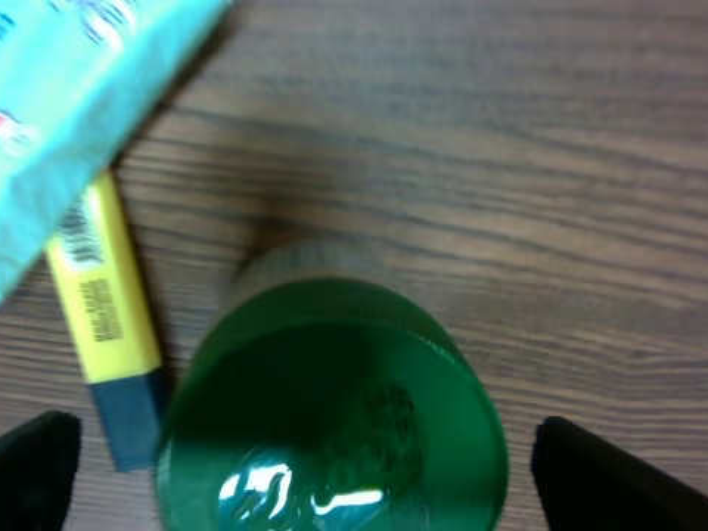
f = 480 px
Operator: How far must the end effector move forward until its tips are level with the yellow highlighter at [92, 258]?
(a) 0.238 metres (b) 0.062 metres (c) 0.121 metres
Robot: b
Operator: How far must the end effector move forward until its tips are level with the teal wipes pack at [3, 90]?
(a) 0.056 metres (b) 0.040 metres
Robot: a
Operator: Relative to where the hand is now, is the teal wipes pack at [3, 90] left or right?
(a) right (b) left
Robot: b
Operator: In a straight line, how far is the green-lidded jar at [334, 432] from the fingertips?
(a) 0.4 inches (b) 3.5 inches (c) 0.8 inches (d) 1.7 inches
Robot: c
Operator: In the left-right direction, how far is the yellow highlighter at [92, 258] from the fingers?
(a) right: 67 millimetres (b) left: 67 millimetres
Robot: b
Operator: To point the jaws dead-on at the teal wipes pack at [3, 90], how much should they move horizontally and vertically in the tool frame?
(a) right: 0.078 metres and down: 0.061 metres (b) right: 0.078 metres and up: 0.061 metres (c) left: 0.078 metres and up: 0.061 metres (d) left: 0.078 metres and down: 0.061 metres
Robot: c
